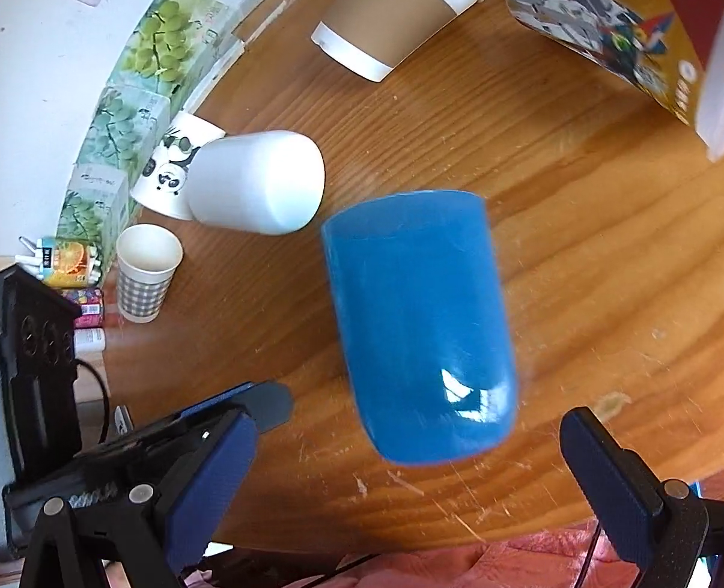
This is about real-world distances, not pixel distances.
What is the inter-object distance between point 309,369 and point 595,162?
205 millimetres

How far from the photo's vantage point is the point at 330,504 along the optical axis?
0.232 m

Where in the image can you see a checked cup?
(146, 272)

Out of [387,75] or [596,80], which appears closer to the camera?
[596,80]

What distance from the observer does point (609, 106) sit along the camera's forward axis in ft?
0.432

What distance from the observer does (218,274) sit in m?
0.304

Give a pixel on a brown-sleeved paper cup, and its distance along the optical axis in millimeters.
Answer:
[396,5], 147 millimeters

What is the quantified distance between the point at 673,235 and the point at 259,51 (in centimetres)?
35.8

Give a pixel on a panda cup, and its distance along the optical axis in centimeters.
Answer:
(173, 170), 27.2 centimeters

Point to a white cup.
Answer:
[258, 182]

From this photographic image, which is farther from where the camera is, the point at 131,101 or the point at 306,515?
the point at 131,101

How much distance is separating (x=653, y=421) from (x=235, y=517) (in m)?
0.363

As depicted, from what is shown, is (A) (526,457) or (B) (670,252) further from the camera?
(A) (526,457)

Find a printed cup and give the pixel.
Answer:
(645,32)

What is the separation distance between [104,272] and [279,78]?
1.649 ft

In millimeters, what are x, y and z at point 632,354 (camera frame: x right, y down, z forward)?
(117, 26, 129)

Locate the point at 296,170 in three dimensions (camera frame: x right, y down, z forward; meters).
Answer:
(-0.038, -0.070, 0.202)

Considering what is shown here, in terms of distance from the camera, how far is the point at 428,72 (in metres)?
0.189

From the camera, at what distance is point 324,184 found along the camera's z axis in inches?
8.79

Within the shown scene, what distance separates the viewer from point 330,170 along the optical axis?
0.754ft

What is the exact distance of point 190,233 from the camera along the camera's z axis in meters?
0.339

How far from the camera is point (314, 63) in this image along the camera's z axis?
0.804 ft

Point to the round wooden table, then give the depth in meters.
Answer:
(615, 254), 0.135 meters
